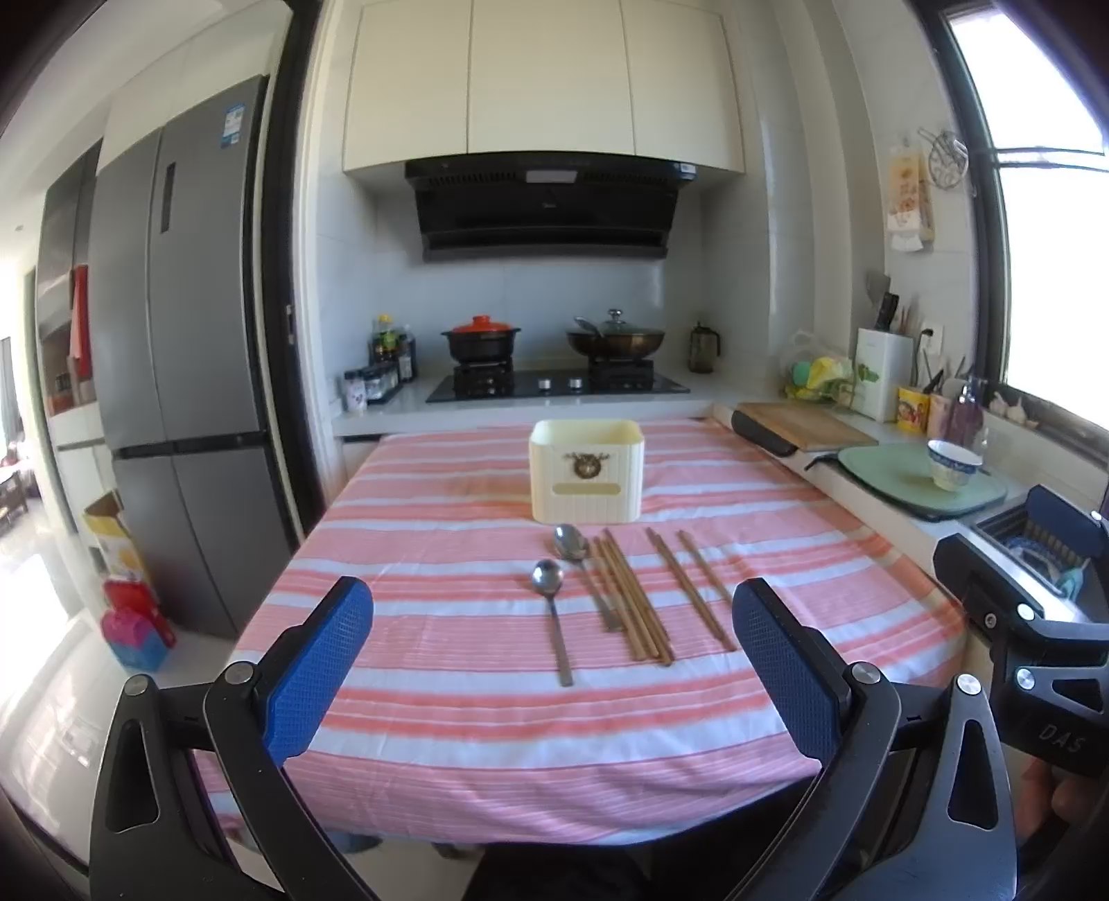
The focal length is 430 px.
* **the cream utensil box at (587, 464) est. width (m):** 0.16
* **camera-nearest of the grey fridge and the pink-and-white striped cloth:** pink-and-white striped cloth
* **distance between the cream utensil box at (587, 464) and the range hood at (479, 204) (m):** 1.09
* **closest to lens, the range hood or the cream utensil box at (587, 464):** cream utensil box
